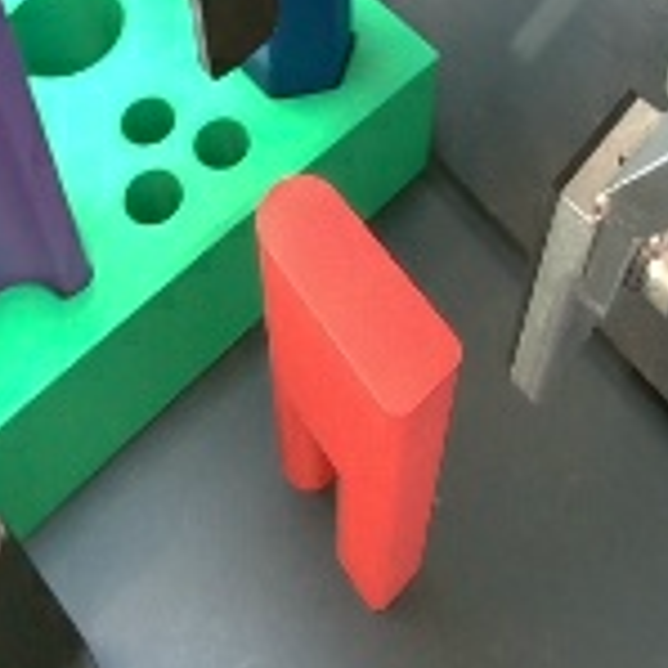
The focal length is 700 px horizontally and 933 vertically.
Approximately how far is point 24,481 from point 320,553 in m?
0.10

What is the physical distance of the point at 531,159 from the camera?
0.30 meters

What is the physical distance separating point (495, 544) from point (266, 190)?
0.13 metres

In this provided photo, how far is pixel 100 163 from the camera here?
26.5cm

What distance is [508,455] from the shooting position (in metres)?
0.27

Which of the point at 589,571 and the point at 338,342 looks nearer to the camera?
the point at 338,342

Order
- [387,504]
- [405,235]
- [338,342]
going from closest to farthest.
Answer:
[338,342]
[387,504]
[405,235]

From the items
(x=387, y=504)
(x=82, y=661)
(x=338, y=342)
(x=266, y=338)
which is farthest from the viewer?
(x=266, y=338)

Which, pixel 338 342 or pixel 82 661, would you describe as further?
pixel 82 661

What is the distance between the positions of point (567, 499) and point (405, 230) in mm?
113

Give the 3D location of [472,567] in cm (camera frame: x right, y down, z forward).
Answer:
(4.9, 6.2, 24.9)

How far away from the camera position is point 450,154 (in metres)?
0.32

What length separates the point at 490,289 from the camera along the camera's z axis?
0.30 metres

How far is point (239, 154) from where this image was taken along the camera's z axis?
11.32 inches

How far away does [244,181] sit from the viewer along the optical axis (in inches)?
10.28

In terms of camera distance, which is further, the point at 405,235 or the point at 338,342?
the point at 405,235

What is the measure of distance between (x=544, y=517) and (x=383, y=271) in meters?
0.12

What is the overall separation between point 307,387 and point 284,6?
0.12m

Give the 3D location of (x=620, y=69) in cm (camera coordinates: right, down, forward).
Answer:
(11.5, -8.0, 27.6)

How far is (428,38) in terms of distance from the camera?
32.7 centimetres

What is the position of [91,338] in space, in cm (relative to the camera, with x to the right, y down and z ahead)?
(-7.9, 0.1, 23.0)

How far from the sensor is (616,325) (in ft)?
0.92
